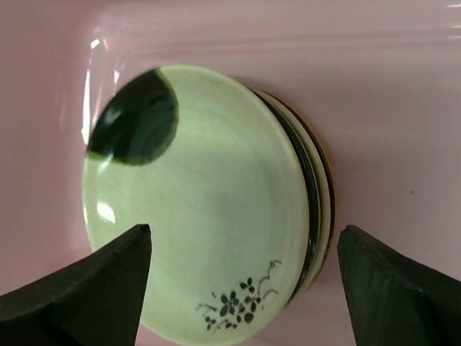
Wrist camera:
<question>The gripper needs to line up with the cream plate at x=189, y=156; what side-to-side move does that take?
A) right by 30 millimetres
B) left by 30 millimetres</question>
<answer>B)</answer>
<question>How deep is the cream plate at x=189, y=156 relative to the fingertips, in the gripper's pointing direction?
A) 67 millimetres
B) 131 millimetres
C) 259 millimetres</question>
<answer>A)</answer>
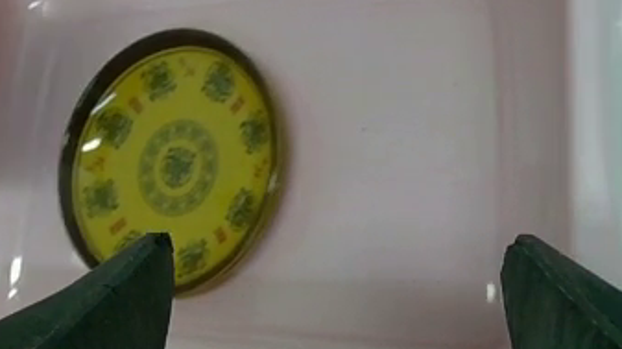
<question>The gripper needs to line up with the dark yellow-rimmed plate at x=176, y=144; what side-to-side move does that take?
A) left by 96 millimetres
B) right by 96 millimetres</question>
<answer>A)</answer>
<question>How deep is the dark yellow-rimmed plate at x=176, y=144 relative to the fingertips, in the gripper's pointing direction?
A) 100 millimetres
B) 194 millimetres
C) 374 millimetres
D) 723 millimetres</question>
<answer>B)</answer>
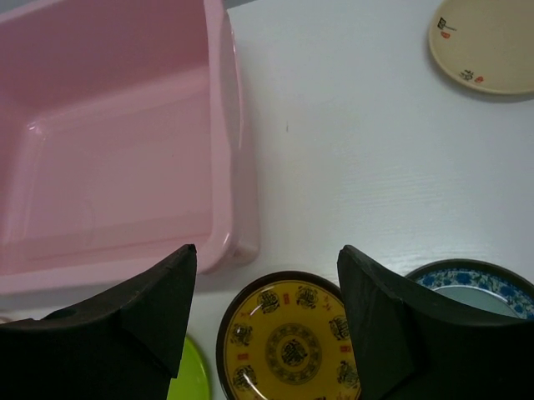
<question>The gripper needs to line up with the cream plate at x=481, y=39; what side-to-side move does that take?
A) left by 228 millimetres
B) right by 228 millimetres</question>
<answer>B)</answer>
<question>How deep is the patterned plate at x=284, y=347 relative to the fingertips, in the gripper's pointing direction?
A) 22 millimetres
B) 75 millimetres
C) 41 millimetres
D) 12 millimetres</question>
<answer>A)</answer>
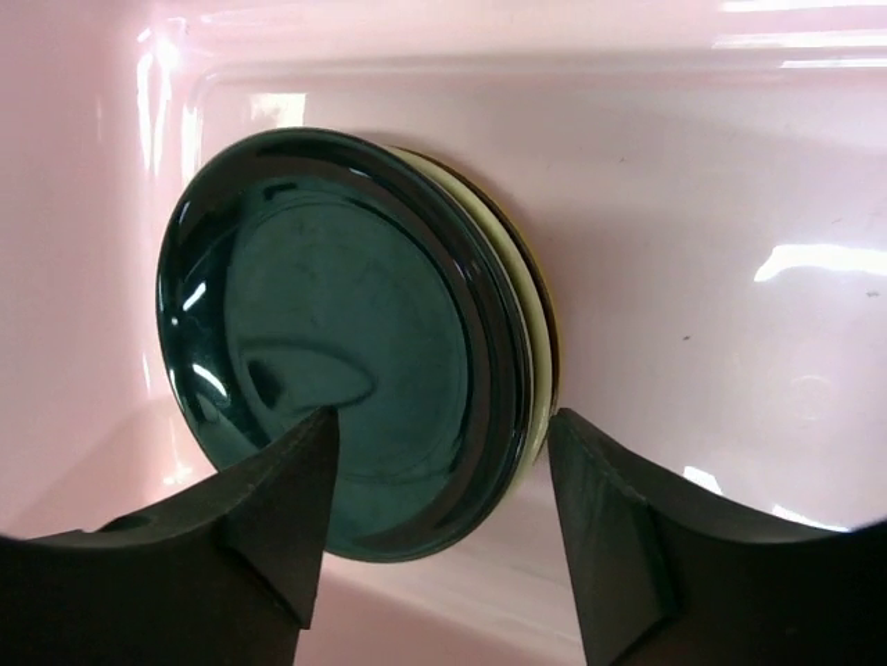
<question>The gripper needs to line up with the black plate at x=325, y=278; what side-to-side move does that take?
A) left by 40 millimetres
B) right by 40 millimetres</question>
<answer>A)</answer>
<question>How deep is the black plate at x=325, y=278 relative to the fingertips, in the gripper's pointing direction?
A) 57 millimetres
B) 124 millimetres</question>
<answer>A)</answer>
